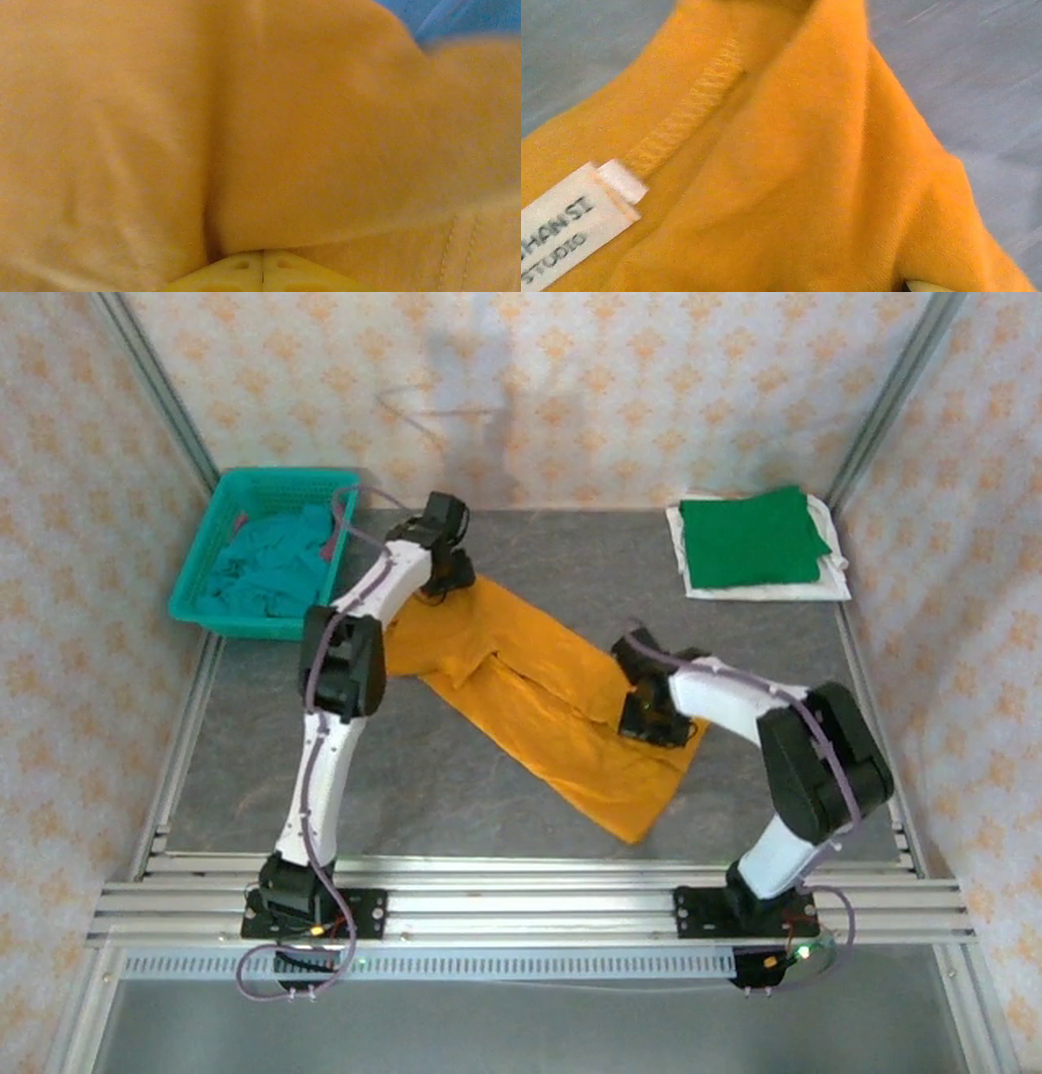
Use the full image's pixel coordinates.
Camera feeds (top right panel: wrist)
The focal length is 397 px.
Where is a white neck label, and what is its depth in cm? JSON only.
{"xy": [552, 235], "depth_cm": 9.1}
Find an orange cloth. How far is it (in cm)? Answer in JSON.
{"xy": [804, 166], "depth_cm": 9.1}
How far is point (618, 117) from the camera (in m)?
0.093
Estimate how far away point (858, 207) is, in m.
0.092
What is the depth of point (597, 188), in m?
0.091
